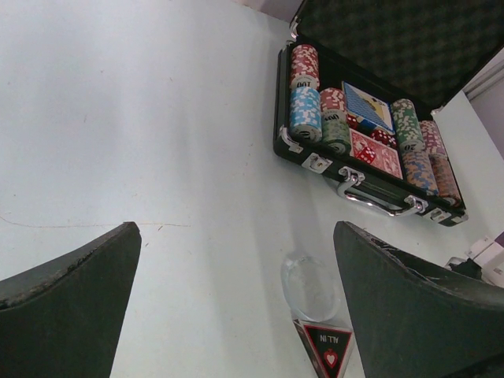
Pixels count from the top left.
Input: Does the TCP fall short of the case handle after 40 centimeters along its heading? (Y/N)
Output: N
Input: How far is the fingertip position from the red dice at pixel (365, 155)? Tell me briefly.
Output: From the fingertips, the distance to the red dice at pixel (365, 155) comes to 32.0 centimeters.
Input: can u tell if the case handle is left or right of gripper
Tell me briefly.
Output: In this image, the case handle sits on the gripper's right.
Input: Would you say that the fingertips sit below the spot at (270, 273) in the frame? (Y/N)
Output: N.
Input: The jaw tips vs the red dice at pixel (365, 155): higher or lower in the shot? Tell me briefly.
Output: The jaw tips are lower in the shot.
